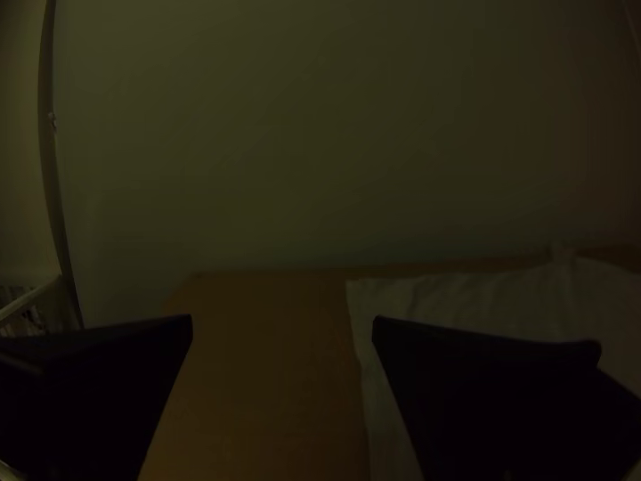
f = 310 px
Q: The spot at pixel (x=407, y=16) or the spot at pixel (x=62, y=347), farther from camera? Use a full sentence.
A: Checking the spot at pixel (x=407, y=16) against the spot at pixel (x=62, y=347), the farther from the camera turns out to be the spot at pixel (x=407, y=16).
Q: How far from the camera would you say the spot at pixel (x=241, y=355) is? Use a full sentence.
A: From the look of it, the spot at pixel (x=241, y=355) is 12.5 inches from the camera.
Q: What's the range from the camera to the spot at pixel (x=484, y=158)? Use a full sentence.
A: From the viewpoint of this photo, the spot at pixel (x=484, y=158) is 21.7 inches away.
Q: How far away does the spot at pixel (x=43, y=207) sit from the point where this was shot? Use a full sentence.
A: In camera coordinates, the spot at pixel (x=43, y=207) has a depth of 21.2 inches.
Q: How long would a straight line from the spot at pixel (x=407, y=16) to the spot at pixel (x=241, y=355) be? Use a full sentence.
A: The vector from the spot at pixel (x=407, y=16) to the spot at pixel (x=241, y=355) has a length of 25.1 inches.
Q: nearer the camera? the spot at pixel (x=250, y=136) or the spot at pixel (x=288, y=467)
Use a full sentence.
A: Between the spot at pixel (x=250, y=136) and the spot at pixel (x=288, y=467), the one closer to the camera is the spot at pixel (x=288, y=467).
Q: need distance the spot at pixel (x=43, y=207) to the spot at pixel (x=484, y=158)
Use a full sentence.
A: Between the spot at pixel (x=43, y=207) and the spot at pixel (x=484, y=158), the distance is 40.8 inches.
